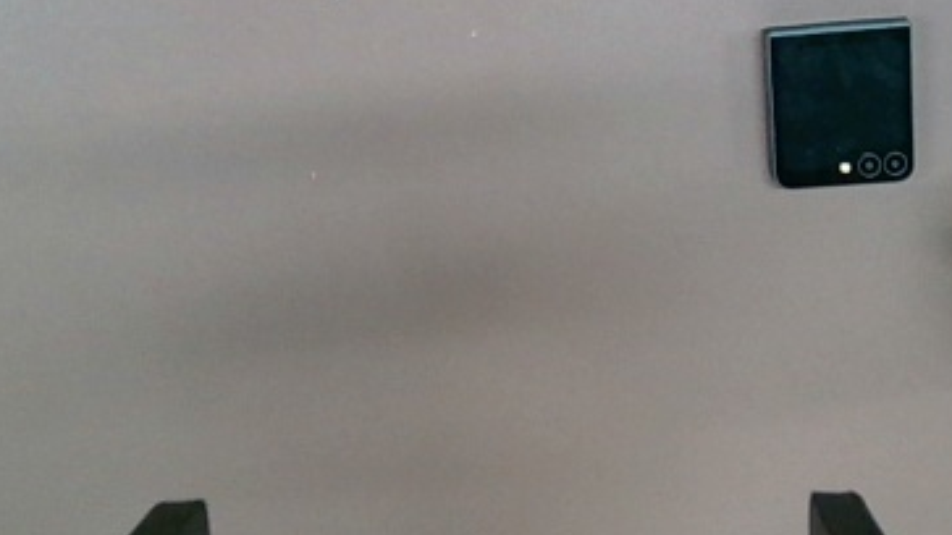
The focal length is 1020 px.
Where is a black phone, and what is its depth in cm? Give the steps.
Pixel: (843, 121)
Edges: (836, 21), (845, 183)
Span in the image = sqrt((845 - 836)**2 + (183 - 21)**2) = 162 px
True span ~ 8.4 cm
Distance from the camera = focal length * true span / span in the image = 1020 * 8.4 / 162 = 52.9 cm
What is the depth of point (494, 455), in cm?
57.2
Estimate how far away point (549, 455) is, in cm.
57.1
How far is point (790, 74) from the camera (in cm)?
51.6
